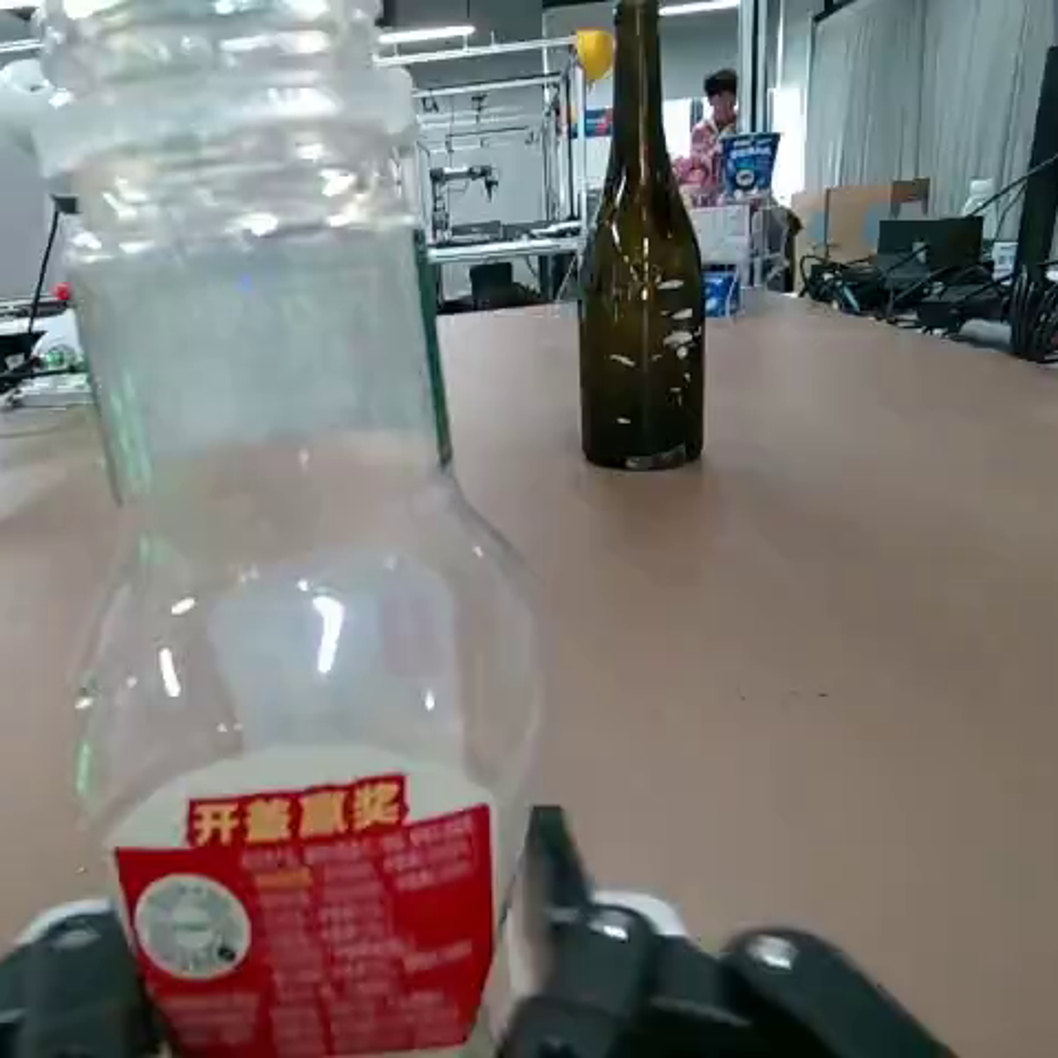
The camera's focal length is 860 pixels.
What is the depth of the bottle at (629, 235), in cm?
55.6
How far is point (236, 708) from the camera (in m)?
0.088
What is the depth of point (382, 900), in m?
0.091
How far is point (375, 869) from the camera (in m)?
0.090
